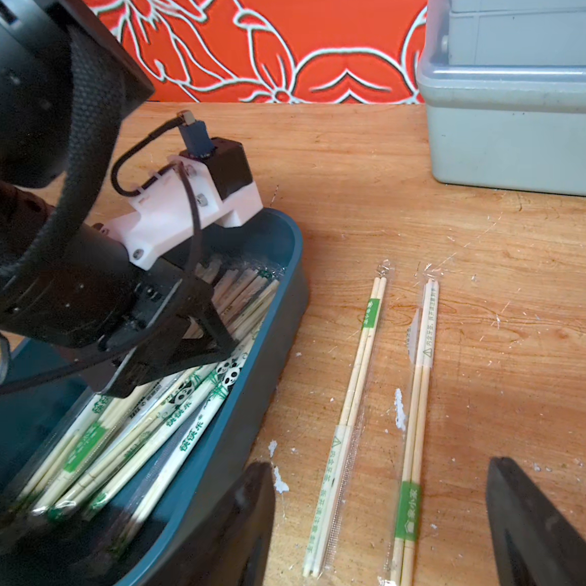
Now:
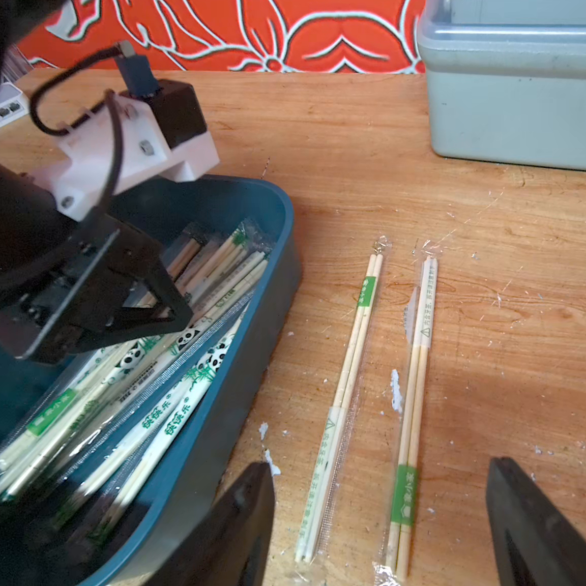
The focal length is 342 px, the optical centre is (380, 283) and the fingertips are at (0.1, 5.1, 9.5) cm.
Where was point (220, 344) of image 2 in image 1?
[232, 363]
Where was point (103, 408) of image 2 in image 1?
[123, 427]
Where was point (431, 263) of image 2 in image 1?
[432, 286]
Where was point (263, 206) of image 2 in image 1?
[272, 233]
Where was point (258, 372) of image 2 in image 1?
[268, 391]
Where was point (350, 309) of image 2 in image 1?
[355, 330]
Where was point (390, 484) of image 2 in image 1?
[394, 500]
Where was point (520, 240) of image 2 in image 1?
[518, 263]
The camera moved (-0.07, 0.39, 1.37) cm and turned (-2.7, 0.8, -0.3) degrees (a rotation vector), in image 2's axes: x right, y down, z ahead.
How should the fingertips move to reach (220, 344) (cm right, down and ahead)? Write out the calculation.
Same point in image 1: (232, 363)
Lens distortion: small
Without the rotation = (232, 363) rotated by (2.7, -0.8, 0.3) degrees = (227, 346)
Parallax in x = 227 - 220 = 7 px, too small to triangulate
Depth ≈ 25.6 cm
Right of the camera ≈ -12.0 cm
Down from the camera ≈ 4.3 cm
Offset = (right, down, depth) - fingertips = (-12.0, 4.3, 25.6) - (0.1, 5.1, 9.5) = (-12.1, -0.8, 16.1) cm
Between the fingers? no
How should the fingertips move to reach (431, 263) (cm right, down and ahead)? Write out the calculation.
Same point in image 1: (432, 286)
Lens distortion: small
Without the rotation = (432, 286) rotated by (2.7, -0.8, 0.3) degrees = (427, 270)
Parallax in y = 270 - 263 = 7 px, too small to triangulate
Depth ≈ 28.6 cm
Right of the camera ≈ 4.2 cm
Down from the camera ≈ -1.5 cm
Offset = (right, down, depth) - fingertips = (4.2, -1.5, 28.6) - (0.1, 5.1, 9.5) = (4.1, -6.6, 19.1) cm
Between the fingers? no
